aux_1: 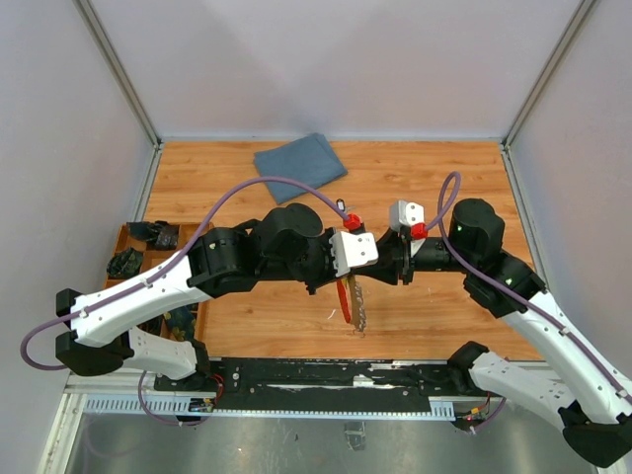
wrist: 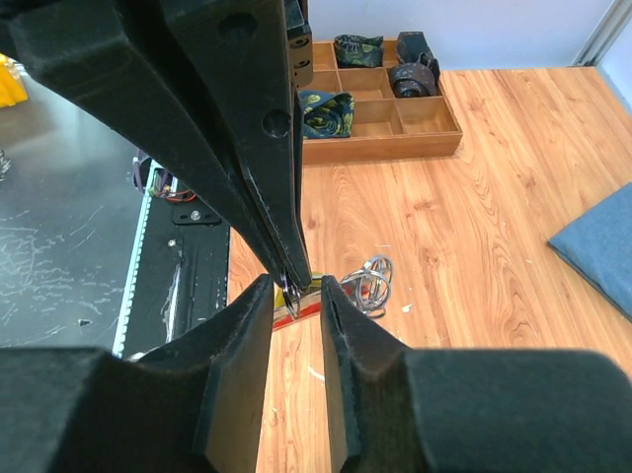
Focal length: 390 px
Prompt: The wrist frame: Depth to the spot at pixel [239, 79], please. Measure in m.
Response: 0.088m.

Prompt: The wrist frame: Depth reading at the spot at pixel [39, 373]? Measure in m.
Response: 0.032m.

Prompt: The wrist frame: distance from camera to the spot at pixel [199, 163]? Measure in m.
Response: 0.109m.

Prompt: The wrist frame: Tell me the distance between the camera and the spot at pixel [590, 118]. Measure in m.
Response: 0.683m.

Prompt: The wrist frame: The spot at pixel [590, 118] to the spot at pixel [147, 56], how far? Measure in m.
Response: 0.826m.

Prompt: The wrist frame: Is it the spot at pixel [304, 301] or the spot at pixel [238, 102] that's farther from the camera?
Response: The spot at pixel [304, 301].

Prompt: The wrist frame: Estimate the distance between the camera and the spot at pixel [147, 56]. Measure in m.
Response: 0.077m.

